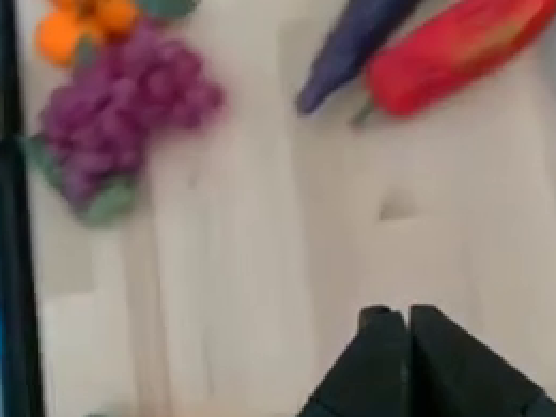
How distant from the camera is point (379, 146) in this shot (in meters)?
0.394

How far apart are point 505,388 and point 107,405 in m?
0.402

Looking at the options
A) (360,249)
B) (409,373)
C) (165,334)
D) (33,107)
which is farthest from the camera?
(33,107)

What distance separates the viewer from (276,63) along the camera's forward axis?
0.424 meters

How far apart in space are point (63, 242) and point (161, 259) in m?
0.076

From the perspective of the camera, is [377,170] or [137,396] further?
[137,396]

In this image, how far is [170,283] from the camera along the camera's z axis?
432 mm

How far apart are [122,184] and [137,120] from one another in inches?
1.71

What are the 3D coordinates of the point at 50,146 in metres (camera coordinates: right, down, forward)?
(-0.136, -0.037, 0.427)

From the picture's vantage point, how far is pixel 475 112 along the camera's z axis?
376 millimetres

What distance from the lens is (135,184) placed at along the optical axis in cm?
44.9

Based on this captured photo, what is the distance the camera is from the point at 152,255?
1.440ft

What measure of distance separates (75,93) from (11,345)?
175 millimetres

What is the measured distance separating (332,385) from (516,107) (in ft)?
1.069

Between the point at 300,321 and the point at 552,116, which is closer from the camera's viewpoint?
the point at 552,116

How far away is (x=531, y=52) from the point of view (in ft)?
1.209

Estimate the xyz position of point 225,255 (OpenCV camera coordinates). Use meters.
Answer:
(-0.031, 0.028, 0.420)

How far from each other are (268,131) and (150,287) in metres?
0.121

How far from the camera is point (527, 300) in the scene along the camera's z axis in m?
0.353

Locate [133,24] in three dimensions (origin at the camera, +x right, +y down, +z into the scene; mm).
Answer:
(-85, -109, 421)

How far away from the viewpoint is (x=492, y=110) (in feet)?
1.223

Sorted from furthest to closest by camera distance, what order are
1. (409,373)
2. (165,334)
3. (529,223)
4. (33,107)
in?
1. (33,107)
2. (165,334)
3. (529,223)
4. (409,373)

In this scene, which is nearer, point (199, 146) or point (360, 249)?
point (360, 249)
